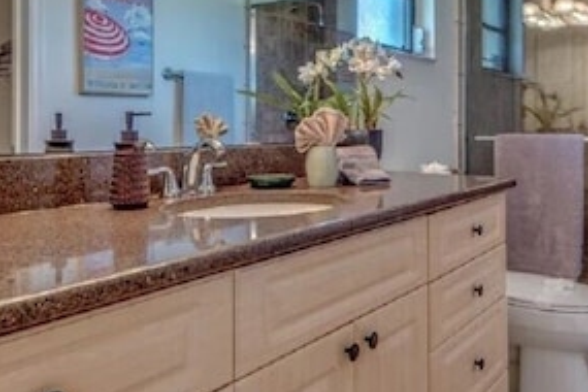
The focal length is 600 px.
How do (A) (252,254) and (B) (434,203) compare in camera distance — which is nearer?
(A) (252,254)

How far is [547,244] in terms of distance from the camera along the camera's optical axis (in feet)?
8.03

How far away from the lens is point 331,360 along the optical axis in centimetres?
103

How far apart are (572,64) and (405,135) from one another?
48.2 inches

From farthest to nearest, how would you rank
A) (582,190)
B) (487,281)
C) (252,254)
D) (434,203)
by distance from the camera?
(582,190)
(487,281)
(434,203)
(252,254)

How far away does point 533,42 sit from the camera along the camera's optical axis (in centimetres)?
296

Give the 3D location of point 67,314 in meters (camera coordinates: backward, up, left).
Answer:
(-0.63, -0.11, 0.23)

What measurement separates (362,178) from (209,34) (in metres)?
0.58

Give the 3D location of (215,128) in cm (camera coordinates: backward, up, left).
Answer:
(-156, 18, 20)

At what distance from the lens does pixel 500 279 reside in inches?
66.3

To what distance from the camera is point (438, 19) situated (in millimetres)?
2519

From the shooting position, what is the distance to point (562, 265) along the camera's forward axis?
7.96ft

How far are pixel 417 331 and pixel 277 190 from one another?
52cm

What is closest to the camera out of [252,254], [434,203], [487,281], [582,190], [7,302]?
[7,302]

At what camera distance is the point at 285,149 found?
1.85 m

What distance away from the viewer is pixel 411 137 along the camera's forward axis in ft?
7.89

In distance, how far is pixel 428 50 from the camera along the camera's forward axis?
97.6 inches

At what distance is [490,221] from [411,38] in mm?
1112

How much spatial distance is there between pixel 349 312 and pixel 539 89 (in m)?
2.35

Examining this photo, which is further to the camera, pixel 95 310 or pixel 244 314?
pixel 244 314

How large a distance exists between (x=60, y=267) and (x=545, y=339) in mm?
1731

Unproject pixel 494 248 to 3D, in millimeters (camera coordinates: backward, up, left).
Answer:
(-1637, -137, -552)

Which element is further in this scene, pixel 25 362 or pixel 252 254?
pixel 252 254
